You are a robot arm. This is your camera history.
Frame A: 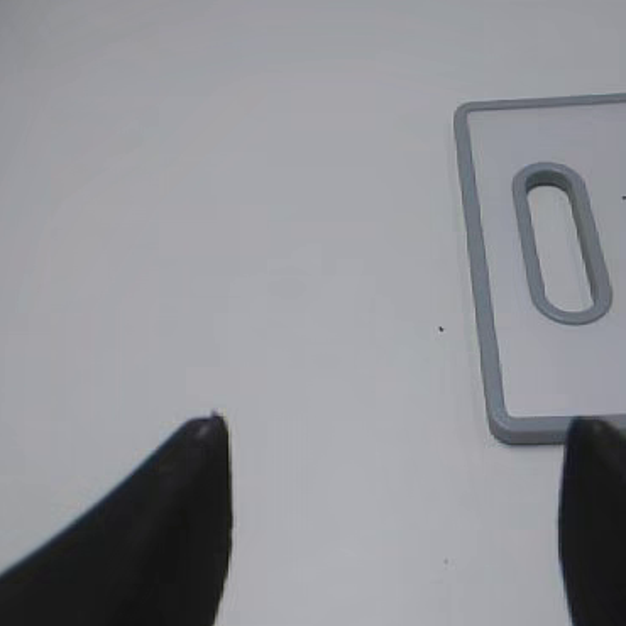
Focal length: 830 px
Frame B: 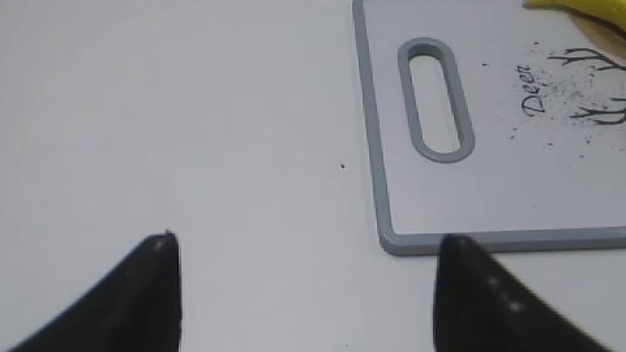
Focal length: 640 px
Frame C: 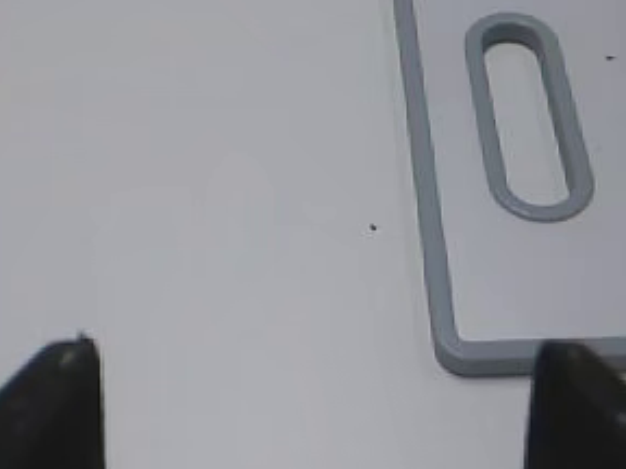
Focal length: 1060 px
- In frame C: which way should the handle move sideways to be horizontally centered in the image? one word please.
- left
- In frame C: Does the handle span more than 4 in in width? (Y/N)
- N
